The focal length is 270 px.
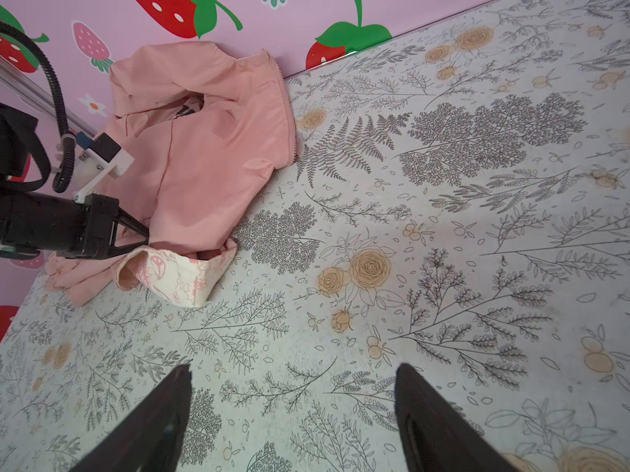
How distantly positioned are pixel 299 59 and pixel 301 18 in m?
0.063

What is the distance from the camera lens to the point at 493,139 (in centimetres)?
27.6

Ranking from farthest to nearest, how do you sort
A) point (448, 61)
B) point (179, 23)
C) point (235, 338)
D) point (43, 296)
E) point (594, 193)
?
point (43, 296), point (179, 23), point (448, 61), point (235, 338), point (594, 193)

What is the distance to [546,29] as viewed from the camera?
1.009ft

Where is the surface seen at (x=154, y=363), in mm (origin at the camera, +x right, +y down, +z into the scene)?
(-199, 148, 316)

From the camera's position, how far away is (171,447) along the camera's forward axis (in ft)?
0.260

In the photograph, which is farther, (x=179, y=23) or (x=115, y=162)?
(x=179, y=23)

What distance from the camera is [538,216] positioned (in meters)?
0.234

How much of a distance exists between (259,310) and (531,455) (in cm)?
23.2

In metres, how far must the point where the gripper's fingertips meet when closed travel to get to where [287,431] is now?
0.177

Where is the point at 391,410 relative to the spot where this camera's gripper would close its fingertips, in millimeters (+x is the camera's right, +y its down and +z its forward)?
(67, 77, 119)

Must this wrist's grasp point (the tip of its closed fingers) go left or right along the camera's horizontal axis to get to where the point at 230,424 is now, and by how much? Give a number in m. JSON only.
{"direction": "left", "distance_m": 0.072}

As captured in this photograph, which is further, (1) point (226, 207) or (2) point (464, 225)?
(1) point (226, 207)

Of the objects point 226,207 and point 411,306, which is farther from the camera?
point 226,207

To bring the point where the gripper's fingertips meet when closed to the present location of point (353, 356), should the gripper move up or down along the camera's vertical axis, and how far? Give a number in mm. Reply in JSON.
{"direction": "down", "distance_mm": 51}

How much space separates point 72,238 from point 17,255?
45 millimetres

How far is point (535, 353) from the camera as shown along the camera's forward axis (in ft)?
0.652

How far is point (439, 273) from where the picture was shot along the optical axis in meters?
0.242

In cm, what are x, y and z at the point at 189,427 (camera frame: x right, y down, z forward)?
(-12.9, 18.4, 26.5)

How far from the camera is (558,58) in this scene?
0.943 ft

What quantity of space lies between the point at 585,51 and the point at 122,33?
0.682 metres

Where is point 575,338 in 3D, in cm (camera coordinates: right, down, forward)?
(17.3, 6.4, 19.5)

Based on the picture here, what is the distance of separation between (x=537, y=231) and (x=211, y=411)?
1.090 feet

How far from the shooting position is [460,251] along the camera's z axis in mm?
244

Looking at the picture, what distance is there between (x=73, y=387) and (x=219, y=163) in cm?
36.6

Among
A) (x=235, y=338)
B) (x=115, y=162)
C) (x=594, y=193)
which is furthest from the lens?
(x=115, y=162)

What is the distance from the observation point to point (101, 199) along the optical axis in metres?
0.279
